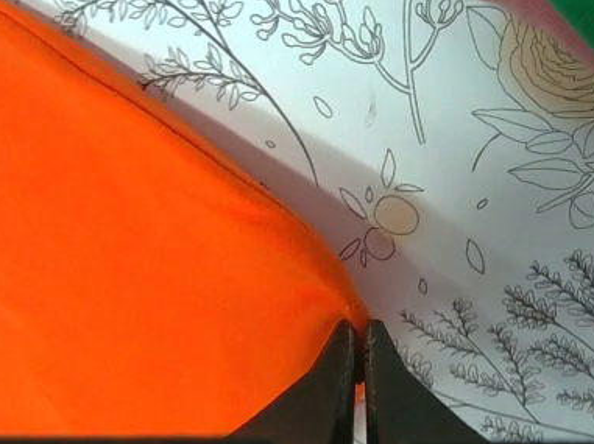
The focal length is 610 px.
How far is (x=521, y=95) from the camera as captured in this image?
145 millimetres

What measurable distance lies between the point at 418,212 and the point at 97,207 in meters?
0.108

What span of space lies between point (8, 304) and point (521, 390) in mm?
190

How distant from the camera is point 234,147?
0.599 feet

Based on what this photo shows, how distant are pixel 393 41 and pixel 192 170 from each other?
71 millimetres

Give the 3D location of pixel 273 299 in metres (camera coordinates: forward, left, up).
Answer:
(0.192, 0.007, -0.024)

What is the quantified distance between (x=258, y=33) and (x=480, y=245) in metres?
0.083

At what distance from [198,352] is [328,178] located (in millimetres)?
82

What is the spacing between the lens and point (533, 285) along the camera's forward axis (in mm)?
157

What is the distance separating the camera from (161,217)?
19.9 cm

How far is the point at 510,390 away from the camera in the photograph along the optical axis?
16.8 centimetres

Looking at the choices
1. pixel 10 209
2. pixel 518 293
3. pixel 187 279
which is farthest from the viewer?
pixel 10 209

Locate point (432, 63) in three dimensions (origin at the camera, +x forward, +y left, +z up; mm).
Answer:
(152, -34, 40)

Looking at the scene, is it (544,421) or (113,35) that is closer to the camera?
(544,421)

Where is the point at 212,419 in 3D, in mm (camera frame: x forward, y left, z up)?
(220, 30, -71)

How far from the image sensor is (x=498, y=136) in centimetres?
15.0

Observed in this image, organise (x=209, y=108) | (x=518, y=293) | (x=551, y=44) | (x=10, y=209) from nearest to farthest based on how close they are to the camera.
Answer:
(x=551, y=44) < (x=518, y=293) < (x=209, y=108) < (x=10, y=209)

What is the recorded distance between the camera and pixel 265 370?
0.204 m

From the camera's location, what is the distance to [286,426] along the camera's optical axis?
83 millimetres

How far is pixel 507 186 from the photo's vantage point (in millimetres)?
153

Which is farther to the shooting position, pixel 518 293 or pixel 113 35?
pixel 113 35

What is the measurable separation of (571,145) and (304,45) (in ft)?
0.240

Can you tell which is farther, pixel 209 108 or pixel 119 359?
pixel 119 359
